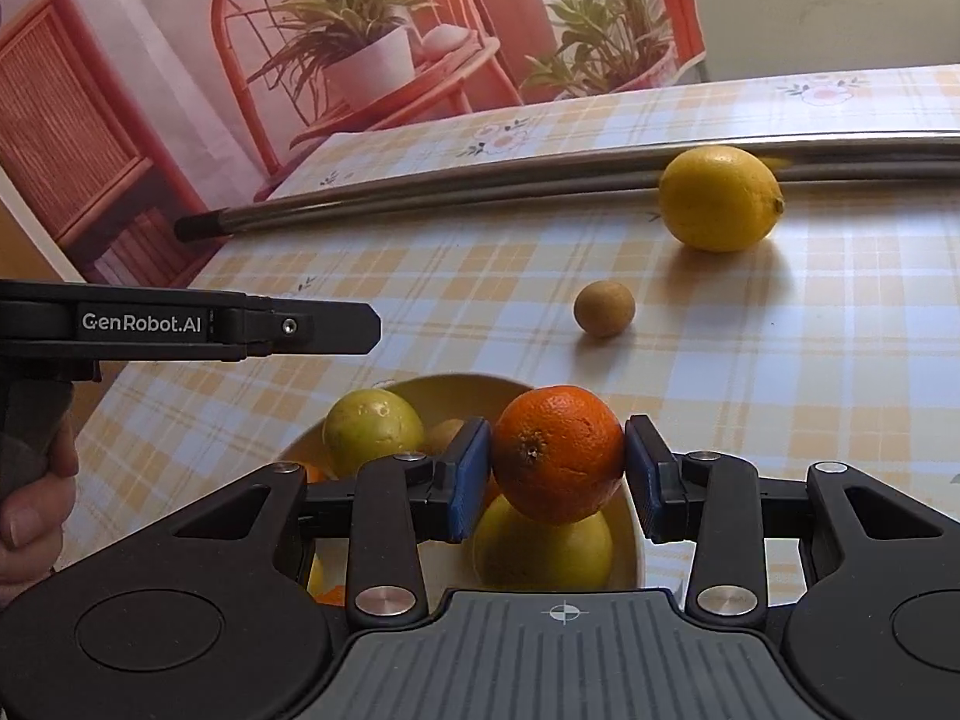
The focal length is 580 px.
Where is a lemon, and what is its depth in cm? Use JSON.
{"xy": [720, 201], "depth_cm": 26.5}
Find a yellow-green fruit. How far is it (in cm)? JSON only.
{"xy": [366, 426], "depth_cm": 23.0}
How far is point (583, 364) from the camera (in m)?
0.276
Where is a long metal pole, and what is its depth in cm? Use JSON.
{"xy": [828, 156], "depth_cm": 29.2}
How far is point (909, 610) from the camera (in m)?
0.050
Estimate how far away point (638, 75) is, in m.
1.095
